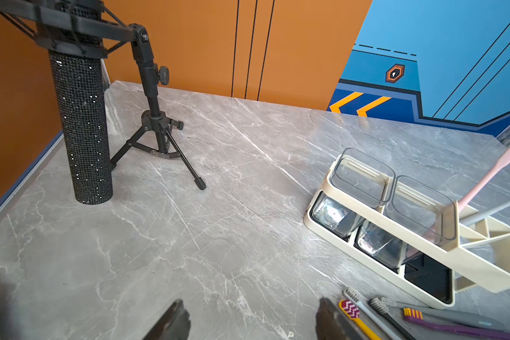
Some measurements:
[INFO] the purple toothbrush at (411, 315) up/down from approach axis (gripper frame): Down 187 millimetres
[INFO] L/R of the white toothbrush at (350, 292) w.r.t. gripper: Right
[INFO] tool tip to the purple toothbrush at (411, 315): 311 millimetres
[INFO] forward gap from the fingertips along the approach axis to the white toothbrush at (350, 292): 138 millimetres
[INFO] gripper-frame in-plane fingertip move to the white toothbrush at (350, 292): Right 132 millimetres / down 161 millimetres
